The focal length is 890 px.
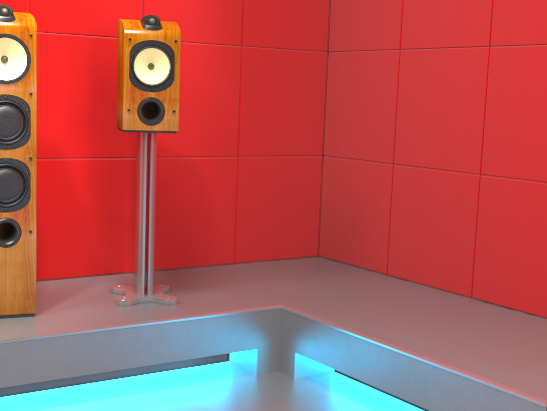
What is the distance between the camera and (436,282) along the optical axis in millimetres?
3788

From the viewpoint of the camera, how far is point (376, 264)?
13.4 feet

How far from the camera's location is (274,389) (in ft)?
10.4

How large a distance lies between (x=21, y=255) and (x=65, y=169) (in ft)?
2.28

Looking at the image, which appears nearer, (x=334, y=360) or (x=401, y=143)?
(x=334, y=360)

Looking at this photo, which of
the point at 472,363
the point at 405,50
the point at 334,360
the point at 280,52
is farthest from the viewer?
the point at 280,52

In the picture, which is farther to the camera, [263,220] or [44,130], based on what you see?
[263,220]

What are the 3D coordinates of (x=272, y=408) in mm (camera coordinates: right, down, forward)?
(-2, 678, 2960)

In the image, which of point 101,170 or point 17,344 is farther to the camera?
point 101,170

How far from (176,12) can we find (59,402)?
1761 millimetres

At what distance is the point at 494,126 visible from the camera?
3505 mm

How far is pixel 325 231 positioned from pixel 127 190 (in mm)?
1081

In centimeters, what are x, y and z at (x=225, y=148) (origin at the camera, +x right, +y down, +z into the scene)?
(-22, -26, 404)

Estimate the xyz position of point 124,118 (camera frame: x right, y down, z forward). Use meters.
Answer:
(-0.53, -0.31, 3.17)

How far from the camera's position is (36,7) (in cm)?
346

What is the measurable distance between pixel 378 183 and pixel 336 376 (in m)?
1.06

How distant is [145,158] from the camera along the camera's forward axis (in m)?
3.25

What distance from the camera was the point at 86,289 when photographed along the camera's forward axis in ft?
11.4

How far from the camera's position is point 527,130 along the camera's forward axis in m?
3.38

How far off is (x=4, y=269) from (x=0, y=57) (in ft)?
2.32

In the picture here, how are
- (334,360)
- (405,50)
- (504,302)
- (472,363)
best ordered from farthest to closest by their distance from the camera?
(405,50) → (504,302) → (334,360) → (472,363)

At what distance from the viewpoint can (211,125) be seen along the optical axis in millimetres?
3986

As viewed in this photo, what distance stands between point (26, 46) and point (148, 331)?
3.40 feet
